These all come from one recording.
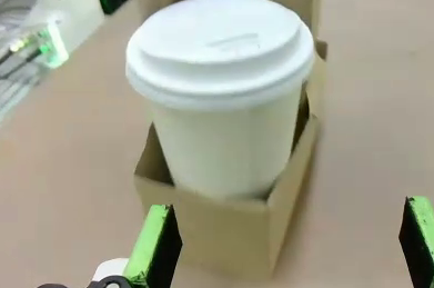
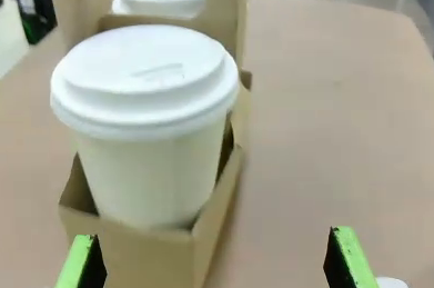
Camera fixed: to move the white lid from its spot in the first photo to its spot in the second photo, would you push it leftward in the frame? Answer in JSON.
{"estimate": "yes"}
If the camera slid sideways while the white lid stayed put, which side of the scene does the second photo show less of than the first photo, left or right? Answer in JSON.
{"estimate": "left"}
